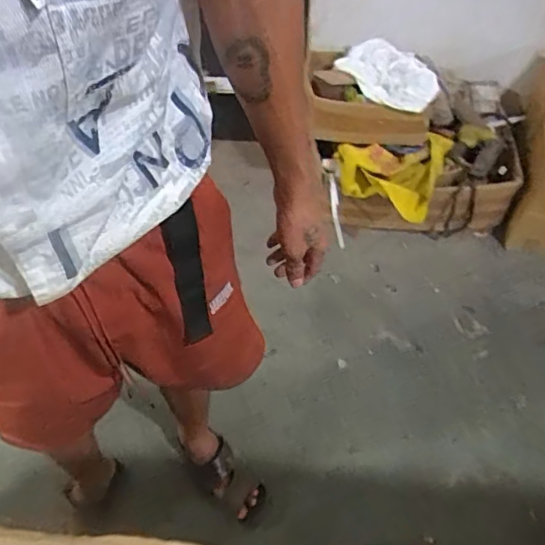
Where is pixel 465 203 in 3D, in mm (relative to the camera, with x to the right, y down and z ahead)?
(513, -184, 1379)

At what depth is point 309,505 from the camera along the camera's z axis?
3.789 ft

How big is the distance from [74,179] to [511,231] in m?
1.391

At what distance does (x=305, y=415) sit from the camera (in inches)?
49.86

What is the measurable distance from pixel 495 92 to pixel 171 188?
127.4 cm

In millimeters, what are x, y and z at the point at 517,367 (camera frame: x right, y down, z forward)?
(607, 236, 1284)

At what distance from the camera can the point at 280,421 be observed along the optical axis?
4.147ft

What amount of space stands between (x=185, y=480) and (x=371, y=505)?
1.391 feet

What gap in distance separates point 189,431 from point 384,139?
2.689ft

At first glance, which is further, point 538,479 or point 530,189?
point 530,189

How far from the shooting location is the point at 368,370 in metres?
1.287

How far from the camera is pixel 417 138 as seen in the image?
130.1 centimetres

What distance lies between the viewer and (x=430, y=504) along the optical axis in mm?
1093

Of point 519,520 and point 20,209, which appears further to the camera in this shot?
point 519,520

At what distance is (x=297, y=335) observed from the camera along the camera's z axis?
1.363m

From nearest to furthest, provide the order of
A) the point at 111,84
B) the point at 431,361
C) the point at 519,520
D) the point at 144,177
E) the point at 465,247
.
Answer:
1. the point at 111,84
2. the point at 144,177
3. the point at 519,520
4. the point at 431,361
5. the point at 465,247

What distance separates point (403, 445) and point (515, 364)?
363 mm

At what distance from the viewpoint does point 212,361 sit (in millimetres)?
718

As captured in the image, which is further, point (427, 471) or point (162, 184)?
point (427, 471)

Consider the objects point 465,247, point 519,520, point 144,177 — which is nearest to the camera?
point 144,177

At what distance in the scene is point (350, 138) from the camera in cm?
128.6

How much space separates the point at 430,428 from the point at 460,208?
0.583 metres

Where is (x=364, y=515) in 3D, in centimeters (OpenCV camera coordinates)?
(20.0, 52.4, 111.9)
